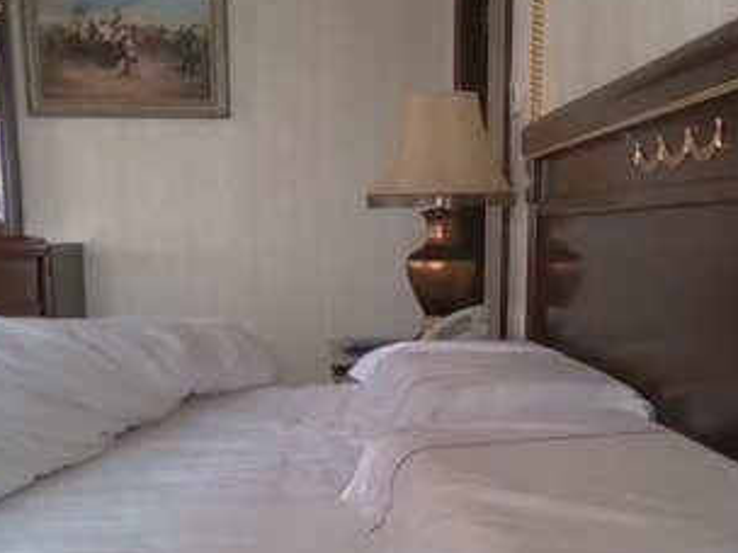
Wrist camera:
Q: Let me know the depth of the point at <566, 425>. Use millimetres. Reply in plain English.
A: From the viewpoint of this photo, the point at <566, 425> is 1159 mm away.
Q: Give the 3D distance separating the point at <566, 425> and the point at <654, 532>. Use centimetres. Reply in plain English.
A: Taking depth into account, the point at <566, 425> and the point at <654, 532> are 43.0 cm apart.
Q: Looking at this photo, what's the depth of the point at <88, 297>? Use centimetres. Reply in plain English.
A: Measured from the camera, the point at <88, 297> is 402.8 cm away.
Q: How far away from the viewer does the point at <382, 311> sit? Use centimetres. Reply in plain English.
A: From the lens, the point at <382, 311> is about 408.6 cm away.
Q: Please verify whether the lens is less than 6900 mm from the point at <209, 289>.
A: yes
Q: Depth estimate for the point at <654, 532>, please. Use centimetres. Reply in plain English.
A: Looking through the camera, the point at <654, 532> is about 72.9 cm away.
